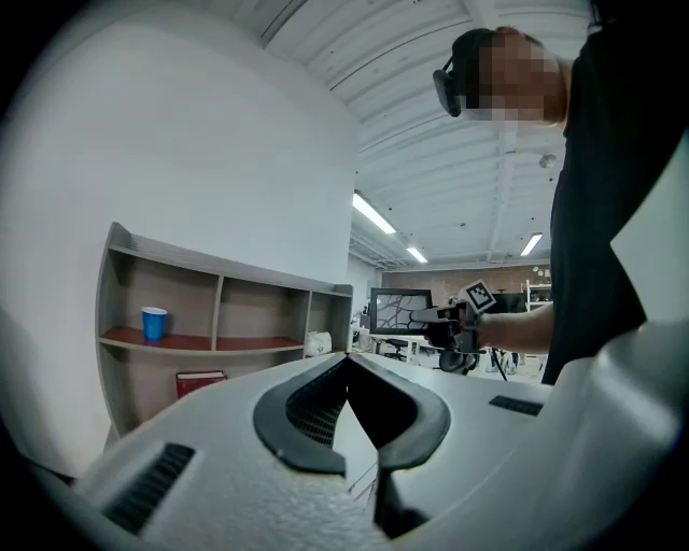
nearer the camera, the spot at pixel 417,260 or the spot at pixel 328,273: the spot at pixel 328,273
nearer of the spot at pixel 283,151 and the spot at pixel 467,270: the spot at pixel 283,151
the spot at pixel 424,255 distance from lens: 4.40 m
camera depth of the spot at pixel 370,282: 5.21 m
